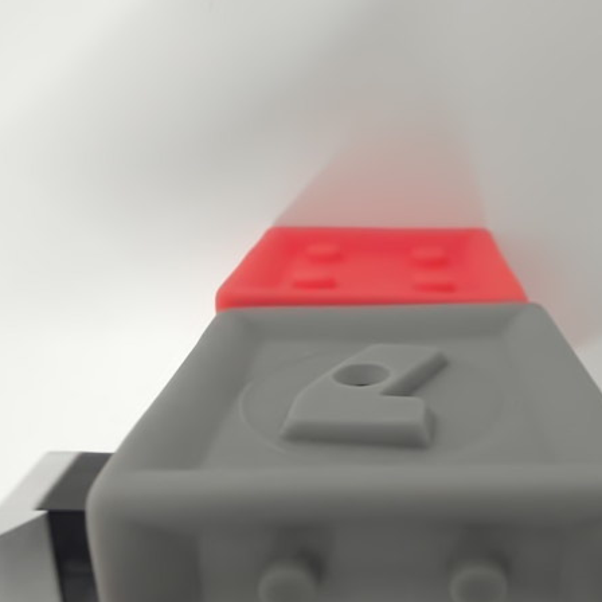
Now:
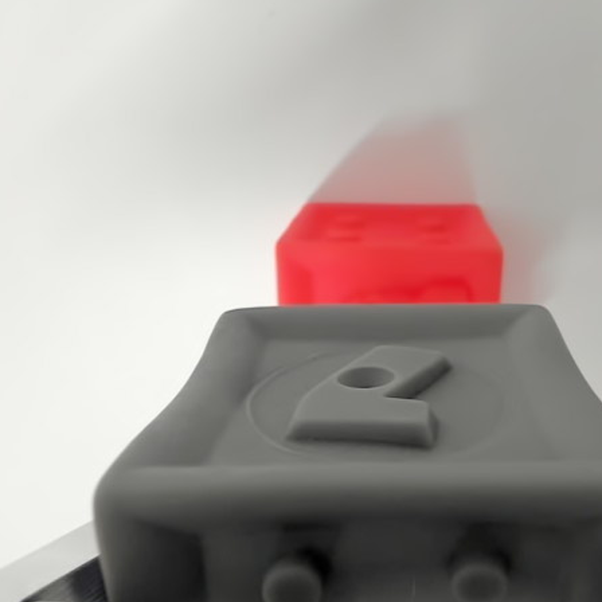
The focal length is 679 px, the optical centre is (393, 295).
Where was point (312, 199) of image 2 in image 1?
[277, 223]
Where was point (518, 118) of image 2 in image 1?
[534, 120]
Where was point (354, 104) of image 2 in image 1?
[328, 103]
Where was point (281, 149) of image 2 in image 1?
[238, 161]
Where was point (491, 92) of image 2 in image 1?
[500, 86]
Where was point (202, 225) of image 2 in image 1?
[141, 256]
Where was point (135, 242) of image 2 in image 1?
[57, 278]
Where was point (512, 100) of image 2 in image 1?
[527, 96]
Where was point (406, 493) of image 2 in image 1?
moved
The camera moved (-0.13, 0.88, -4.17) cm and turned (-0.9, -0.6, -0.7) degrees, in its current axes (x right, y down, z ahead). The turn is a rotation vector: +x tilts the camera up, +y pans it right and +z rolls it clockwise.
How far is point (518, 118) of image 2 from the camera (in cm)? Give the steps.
Match in image 1: (534, 120)
Lens distortion: small
Without the rotation = (534, 120) rotated by (0.9, 0.6, 0.7) degrees = (544, 110)
Disparity in x = 544 - 518 = 26 px
Pixels from centre = 544 - 393 = 151 px
Depth = (focal length × move right - pixels from centre × move ahead) / disparity = (679 × (-0.13) - 151 × (-4.17)) / 26 = (-88.27 - (-629.67)) / 26 = 541.4 / 26 = 20.8 cm
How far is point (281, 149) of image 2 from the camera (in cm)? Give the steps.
Match in image 1: (238, 161)
Lens distortion: small
Without the rotation = (238, 161) rotated by (0.9, 0.6, 0.7) degrees = (247, 148)
Disparity in x = 247 - 281 = -34 px
Pixels from centre = 247 - 393 = -146 px
Depth = (focal length × move right - pixels from centre × move ahead) / disparity = (679 × (-0.13) - (-146) × (-4.17)) / (-34) = (-88.27 - 608.82) / (-34) = -697.09 / (-34) = 20.5 cm
